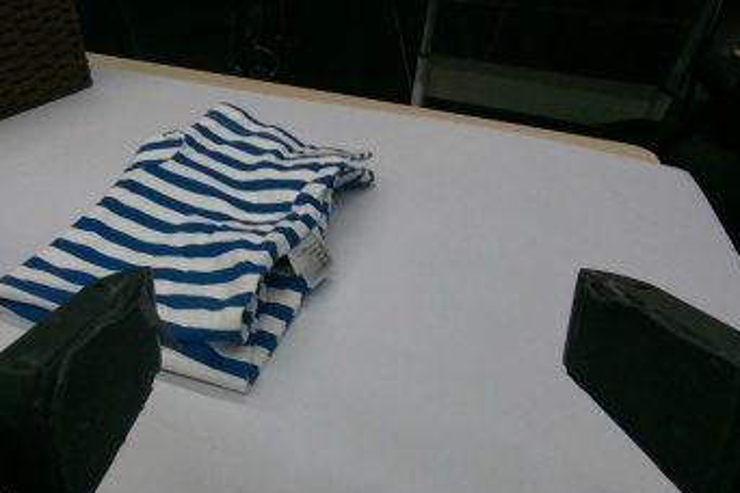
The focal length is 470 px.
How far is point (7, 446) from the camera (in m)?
0.06
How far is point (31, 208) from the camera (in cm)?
31.1
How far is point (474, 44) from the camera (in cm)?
153.8
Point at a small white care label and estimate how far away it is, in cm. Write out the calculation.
Position in the image: (308, 256)
Endpoints: (298, 244), (327, 273)
Apparent size = √((327 − 298)² + (273 − 244)²) = 41 px
True size ≈ 2.3 cm
Distance from the camera = focal length × true size ÷ apparent size = 470 × 2.3 ÷ 41 = 26.4 cm
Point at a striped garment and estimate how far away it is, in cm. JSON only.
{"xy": [219, 200], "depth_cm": 29.0}
